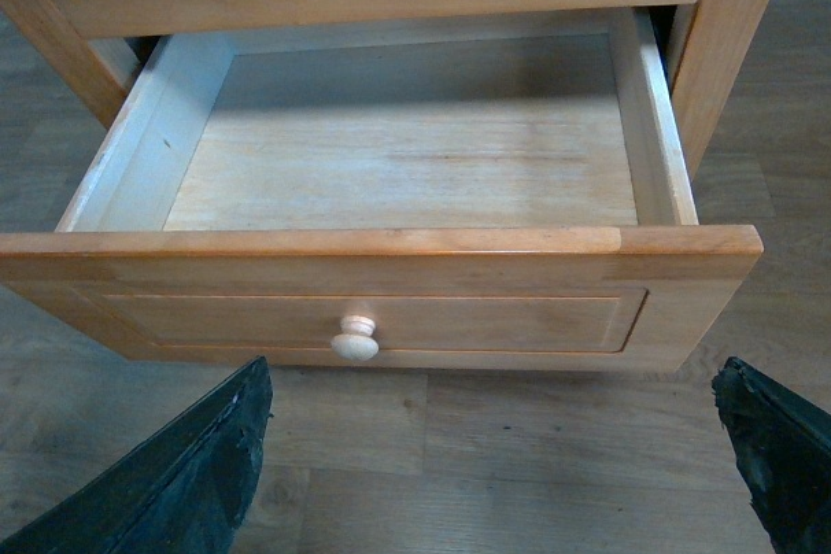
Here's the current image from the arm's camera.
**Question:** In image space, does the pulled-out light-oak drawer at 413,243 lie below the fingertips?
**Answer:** No.

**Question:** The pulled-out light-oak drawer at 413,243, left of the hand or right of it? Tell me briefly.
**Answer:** Left, no doubt.

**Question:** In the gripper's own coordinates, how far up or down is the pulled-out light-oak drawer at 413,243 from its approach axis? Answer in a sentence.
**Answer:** Move the gripper 4.7 centimetres down.

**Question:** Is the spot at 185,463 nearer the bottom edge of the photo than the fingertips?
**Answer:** Yes.

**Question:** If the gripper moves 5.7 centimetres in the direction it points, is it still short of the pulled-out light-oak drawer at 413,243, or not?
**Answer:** yes

